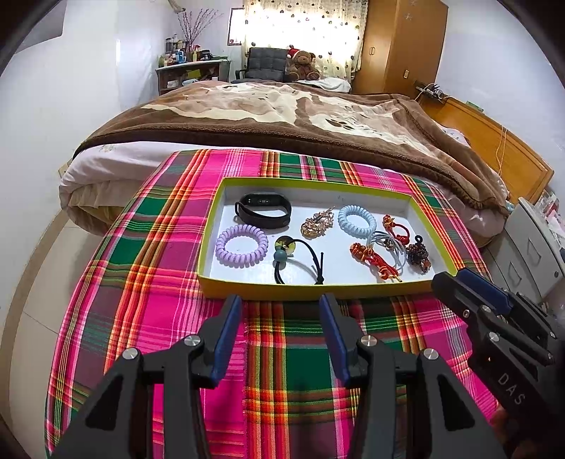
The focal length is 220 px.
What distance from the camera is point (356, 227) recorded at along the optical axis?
0.251 meters

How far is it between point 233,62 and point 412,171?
2.431 meters

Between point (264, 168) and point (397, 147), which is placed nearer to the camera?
point (264, 168)

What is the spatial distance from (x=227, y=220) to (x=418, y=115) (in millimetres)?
1571

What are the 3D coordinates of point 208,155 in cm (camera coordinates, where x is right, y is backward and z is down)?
(-12.7, -35.2, -15.7)

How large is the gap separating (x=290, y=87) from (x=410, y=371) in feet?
5.608

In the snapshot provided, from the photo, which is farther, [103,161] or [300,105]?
[300,105]

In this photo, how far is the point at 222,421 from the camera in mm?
115

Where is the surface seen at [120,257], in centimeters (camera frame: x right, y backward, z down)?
(-17.6, -19.4, 1.6)

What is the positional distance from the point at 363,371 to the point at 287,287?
10.7cm

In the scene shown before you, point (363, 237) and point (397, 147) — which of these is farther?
point (397, 147)

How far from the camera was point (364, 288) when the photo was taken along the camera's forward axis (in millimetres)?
176

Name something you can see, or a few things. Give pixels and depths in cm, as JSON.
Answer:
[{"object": "plaid cloth", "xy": [148, 282], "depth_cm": 18.2}, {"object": "tray", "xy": [311, 291], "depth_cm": 17.4}]

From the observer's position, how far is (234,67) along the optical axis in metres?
1.838

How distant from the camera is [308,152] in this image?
1.611 feet

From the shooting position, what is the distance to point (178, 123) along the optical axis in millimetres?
479

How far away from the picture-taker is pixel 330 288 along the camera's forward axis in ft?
0.562

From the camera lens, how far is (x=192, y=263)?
0.205 meters
